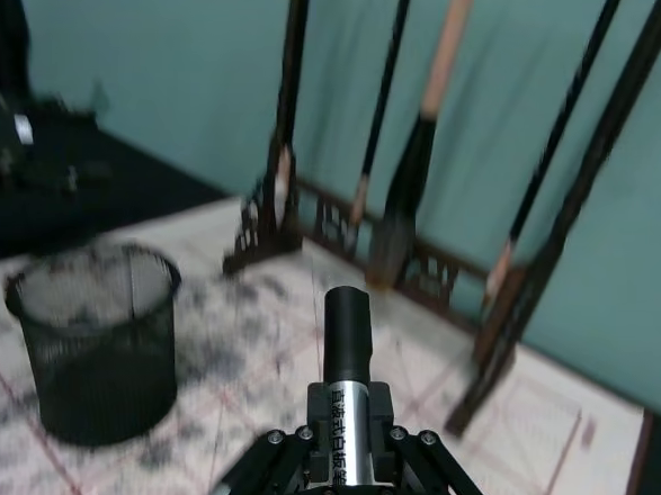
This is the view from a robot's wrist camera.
<question>How far is the surface at [551, 389] from me, looking through this camera? (in centimetres) Round it.</question>
<answer>The surface at [551, 389] appears at a camera distance of 31cm.</answer>
<question>From where this photo was taken, how far away is the surface at [618, 11]? (in centimetres) Round it.</question>
<answer>The surface at [618, 11] lies at roughly 32cm from the camera.</answer>
<question>If I'm looking through this camera, how far away is the surface at [533, 150]? (in centimetres) Round it.</question>
<answer>Measured from the camera, the surface at [533, 150] is 39cm away.</answer>
<question>The surface at [441, 176] nearer to the lens than the surface at [535, 145]? Write 1 for yes and 0 for no.</question>
<answer>0</answer>
<question>How far away does the surface at [347, 421] sit from the point where this was shot? (in centimetres) Round it.</question>
<answer>From the look of it, the surface at [347, 421] is 15cm from the camera.</answer>
<question>Tell me the distance between the camera and the surface at [237, 33]. (in centimetres) Round it.</question>
<answer>The depth of the surface at [237, 33] is 52cm.</answer>
